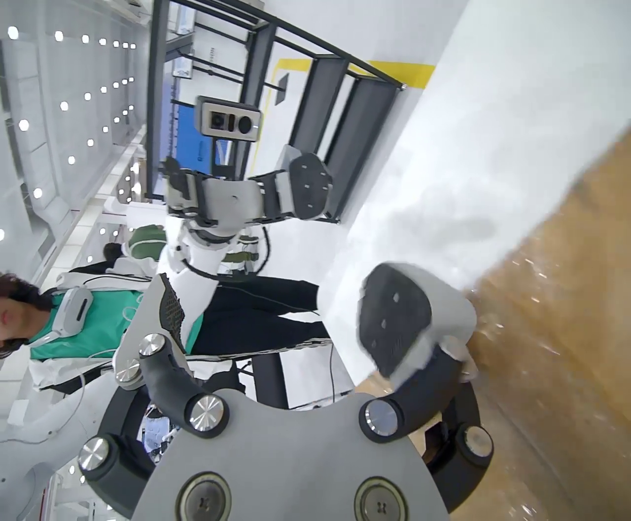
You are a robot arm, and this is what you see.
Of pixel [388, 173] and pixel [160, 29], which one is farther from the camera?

Pixel [160, 29].

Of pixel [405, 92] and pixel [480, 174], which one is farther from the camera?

Pixel [405, 92].

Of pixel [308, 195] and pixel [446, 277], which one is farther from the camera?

Pixel [446, 277].

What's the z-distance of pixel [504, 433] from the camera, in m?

About 0.184 m.

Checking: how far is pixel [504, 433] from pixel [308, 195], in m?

About 0.269 m.

